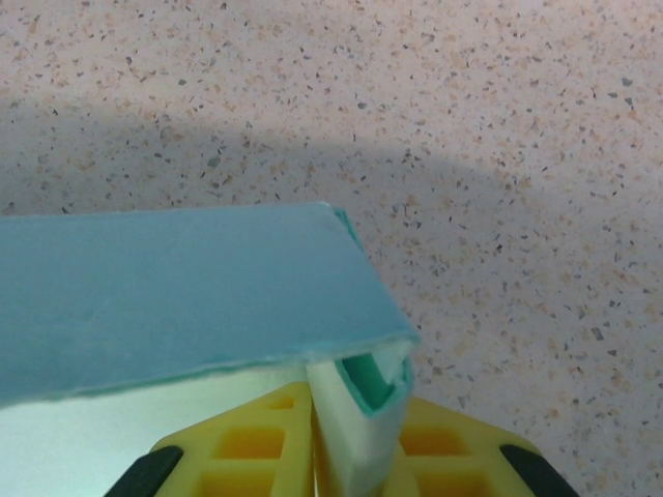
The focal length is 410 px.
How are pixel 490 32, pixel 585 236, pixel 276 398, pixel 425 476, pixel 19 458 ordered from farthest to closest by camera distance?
1. pixel 490 32
2. pixel 585 236
3. pixel 19 458
4. pixel 276 398
5. pixel 425 476

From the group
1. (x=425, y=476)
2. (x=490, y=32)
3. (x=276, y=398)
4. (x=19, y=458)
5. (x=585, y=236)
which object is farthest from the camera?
(x=490, y=32)

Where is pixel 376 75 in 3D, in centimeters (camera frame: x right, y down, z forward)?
(1.8, -7.3, 16.6)

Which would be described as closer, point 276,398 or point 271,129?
point 276,398

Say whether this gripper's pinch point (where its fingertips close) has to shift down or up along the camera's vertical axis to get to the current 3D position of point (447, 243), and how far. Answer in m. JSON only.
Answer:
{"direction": "up", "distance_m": 0.038}

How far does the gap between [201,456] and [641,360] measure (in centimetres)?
15.0

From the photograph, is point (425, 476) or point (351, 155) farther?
point (351, 155)

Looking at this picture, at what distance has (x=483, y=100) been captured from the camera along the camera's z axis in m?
0.164

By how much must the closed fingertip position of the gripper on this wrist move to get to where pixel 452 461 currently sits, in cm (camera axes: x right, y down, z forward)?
(1.6, -0.4, -3.4)

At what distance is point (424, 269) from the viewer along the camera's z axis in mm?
147

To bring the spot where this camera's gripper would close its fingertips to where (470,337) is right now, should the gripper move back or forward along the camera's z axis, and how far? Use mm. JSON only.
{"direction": "forward", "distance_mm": 49}

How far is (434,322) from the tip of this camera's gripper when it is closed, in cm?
6.1

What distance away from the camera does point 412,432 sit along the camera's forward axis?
0.071 metres

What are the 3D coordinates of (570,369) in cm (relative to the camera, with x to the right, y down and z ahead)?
(8.2, 4.0, 13.9)

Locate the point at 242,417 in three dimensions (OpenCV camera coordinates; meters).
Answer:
(-0.016, 0.030, 0.073)

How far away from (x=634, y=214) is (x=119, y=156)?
0.654ft

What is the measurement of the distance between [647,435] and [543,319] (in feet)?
0.161

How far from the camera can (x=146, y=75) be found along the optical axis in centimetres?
16.6

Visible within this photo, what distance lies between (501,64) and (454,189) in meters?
0.061

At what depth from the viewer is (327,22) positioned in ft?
0.565

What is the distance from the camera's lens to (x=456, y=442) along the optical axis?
6.8 centimetres

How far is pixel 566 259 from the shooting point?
0.148 m

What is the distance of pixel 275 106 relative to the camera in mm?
163

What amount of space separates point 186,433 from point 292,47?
155mm

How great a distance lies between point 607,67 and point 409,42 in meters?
0.083

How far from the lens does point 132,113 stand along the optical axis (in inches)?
6.37

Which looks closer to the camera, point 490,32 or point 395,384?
point 395,384
